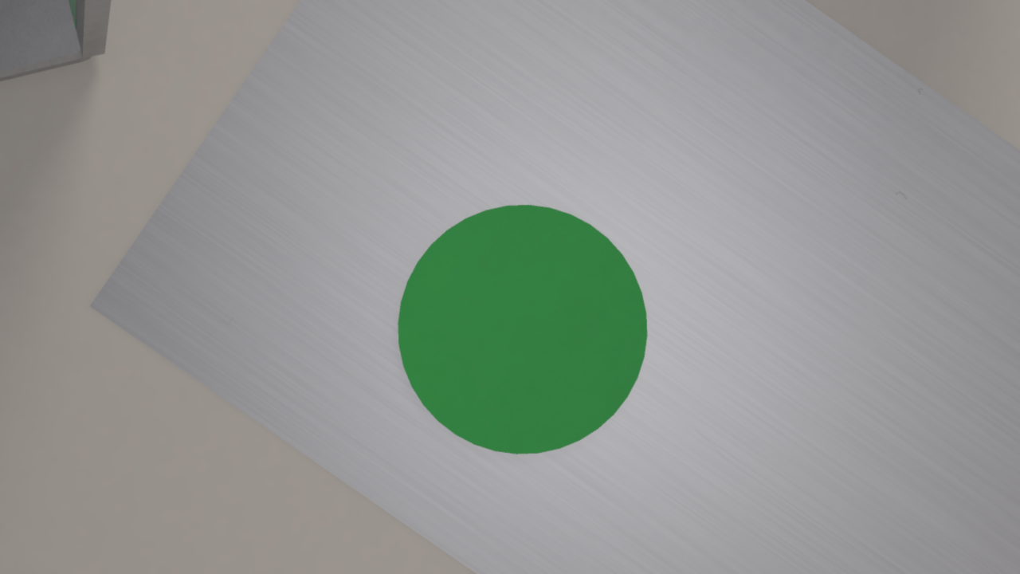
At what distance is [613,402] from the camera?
65.5cm

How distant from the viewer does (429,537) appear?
66.0cm

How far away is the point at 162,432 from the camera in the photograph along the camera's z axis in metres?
0.66

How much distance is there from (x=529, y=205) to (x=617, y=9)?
0.255 feet

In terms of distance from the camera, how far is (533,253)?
65.4cm

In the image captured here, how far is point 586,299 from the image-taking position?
2.148ft

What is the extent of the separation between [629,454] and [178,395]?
0.17 meters

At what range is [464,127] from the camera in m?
0.66

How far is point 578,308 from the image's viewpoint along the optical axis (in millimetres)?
655

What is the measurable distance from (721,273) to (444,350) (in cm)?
10.5

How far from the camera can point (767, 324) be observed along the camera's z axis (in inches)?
25.94

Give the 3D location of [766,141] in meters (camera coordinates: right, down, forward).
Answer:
(0.093, -0.053, 0.657)

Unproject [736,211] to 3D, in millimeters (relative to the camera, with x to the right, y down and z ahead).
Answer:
(82, -27, 658)

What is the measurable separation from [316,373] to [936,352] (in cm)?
22.6

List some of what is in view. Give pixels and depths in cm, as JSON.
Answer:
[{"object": "coaster", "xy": [522, 329], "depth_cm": 65.5}]
